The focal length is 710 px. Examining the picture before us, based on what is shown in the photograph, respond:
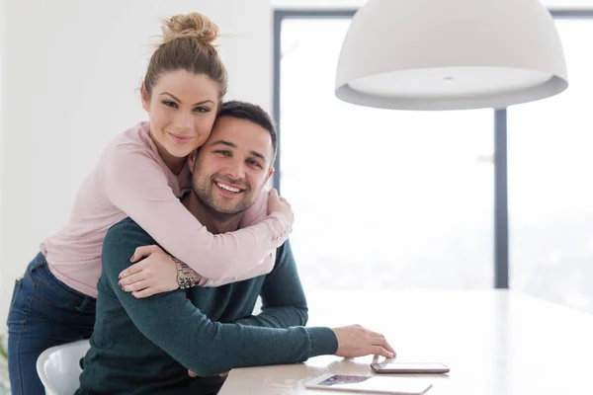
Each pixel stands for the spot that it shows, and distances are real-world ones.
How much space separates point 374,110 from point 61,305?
3019 mm

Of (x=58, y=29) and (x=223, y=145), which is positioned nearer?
(x=223, y=145)

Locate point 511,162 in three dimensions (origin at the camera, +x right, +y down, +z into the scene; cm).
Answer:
(145, -24, 479)

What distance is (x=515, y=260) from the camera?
486cm

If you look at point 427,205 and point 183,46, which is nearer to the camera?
point 183,46

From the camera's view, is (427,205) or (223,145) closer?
(223,145)

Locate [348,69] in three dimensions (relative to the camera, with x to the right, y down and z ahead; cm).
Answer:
(13, -32, 178)

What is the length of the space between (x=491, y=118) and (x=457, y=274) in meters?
1.08

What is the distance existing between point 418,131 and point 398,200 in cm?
49

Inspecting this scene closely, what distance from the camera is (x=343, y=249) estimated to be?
4832mm

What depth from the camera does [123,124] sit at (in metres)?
4.36

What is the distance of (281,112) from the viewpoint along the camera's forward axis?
15.7ft

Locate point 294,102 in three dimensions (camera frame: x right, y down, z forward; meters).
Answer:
(-0.02, -0.64, 4.78)

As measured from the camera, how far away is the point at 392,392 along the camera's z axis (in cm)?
125

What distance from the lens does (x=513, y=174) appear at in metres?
4.80

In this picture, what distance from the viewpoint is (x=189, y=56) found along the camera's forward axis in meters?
1.77

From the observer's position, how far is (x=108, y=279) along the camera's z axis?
1.58 metres

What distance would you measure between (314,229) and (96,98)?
1648 millimetres

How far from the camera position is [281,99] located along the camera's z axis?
189 inches

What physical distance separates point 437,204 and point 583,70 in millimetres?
1361

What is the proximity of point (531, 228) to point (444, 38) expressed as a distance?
11.6 feet
